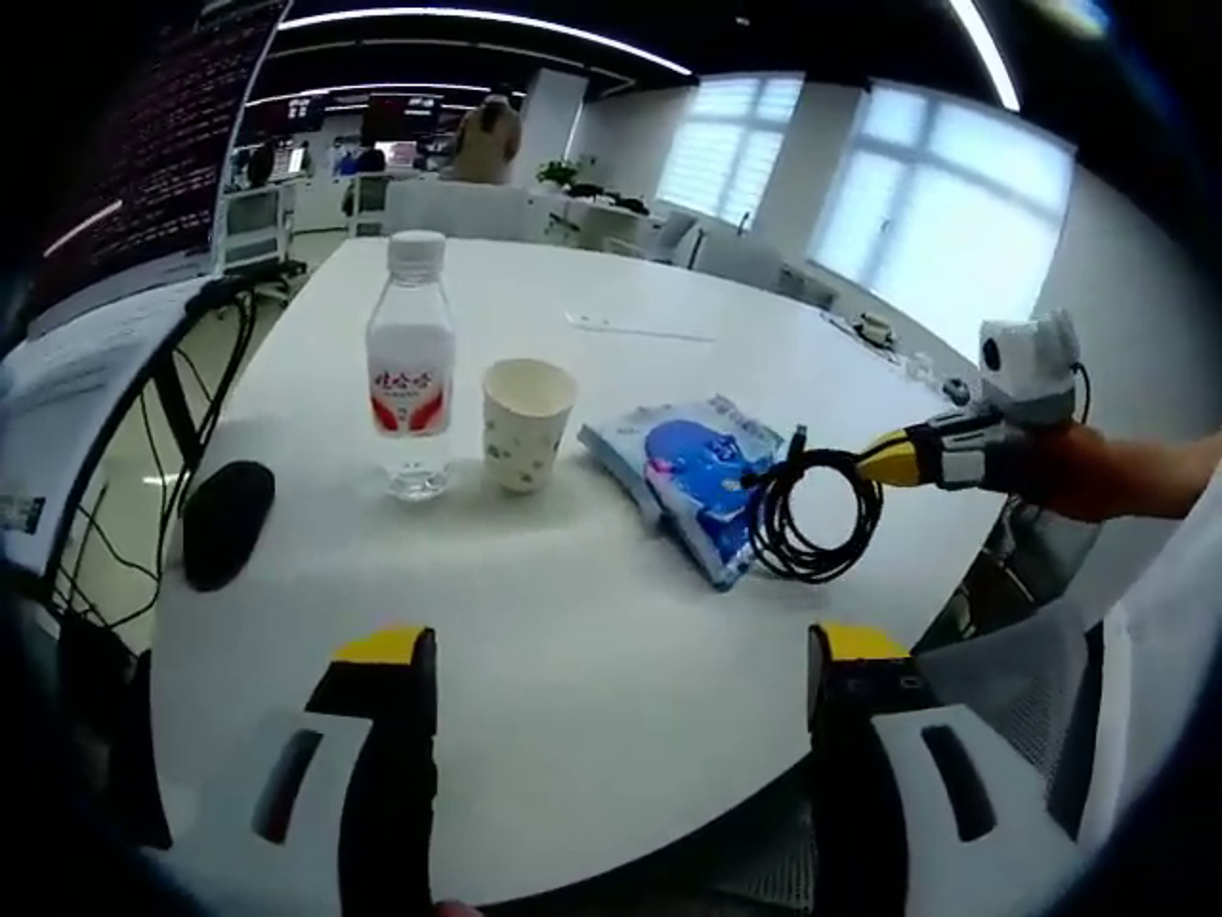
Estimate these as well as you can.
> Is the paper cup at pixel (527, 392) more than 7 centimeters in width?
No
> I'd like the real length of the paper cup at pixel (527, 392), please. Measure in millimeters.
95 millimeters
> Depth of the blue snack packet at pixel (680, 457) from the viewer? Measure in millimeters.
347 millimeters
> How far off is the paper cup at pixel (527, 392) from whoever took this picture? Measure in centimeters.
26.4 centimeters
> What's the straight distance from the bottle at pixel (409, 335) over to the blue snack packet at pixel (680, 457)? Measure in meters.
0.239 meters
